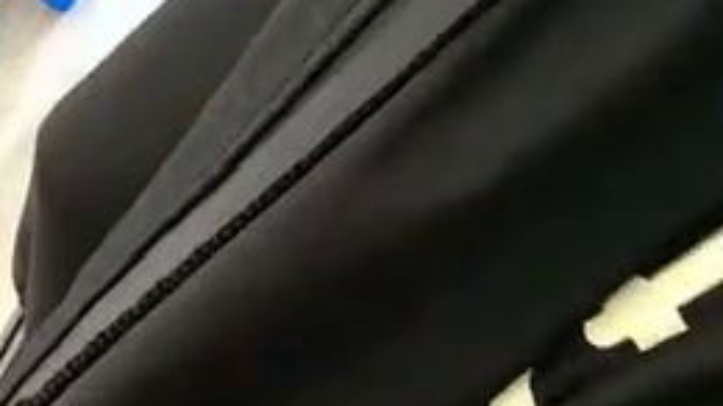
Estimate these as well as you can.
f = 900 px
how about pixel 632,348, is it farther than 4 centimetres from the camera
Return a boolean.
true
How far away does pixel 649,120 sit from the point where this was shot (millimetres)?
106 millimetres.
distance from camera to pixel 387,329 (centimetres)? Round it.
11 centimetres.
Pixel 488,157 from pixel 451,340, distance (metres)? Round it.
My estimate is 0.02 metres.
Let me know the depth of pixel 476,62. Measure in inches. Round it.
Roughly 4 inches.
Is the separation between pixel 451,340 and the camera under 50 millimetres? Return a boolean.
false
